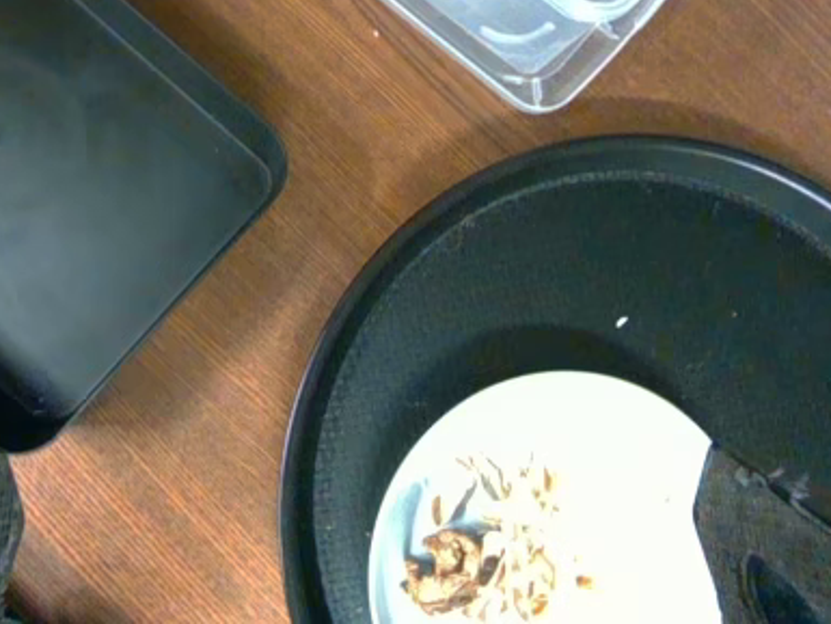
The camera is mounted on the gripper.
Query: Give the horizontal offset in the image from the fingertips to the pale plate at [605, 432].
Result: 12.0 centimetres right
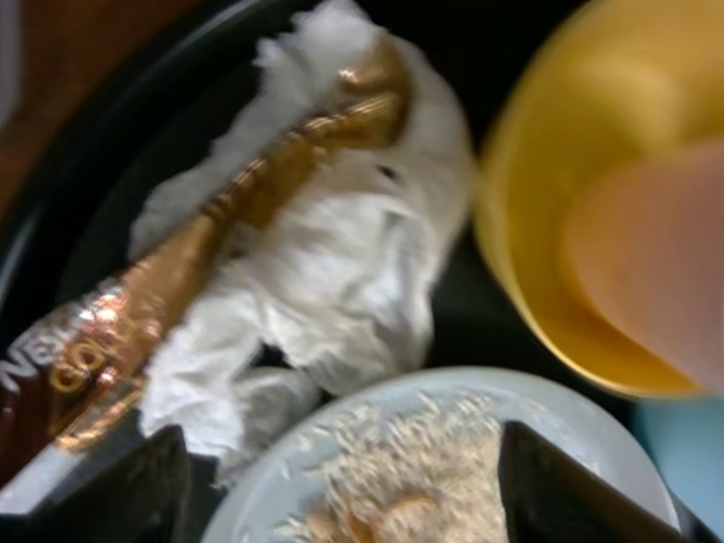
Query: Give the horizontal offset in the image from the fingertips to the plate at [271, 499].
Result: 2.6 centimetres left
